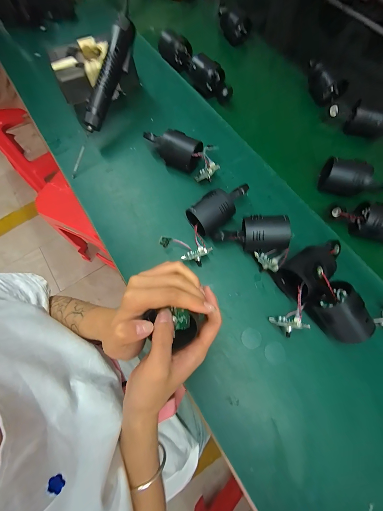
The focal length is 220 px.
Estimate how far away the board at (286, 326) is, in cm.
31.8
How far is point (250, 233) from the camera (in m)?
0.325
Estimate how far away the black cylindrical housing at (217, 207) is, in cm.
37.1
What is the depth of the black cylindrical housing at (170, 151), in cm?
41.2
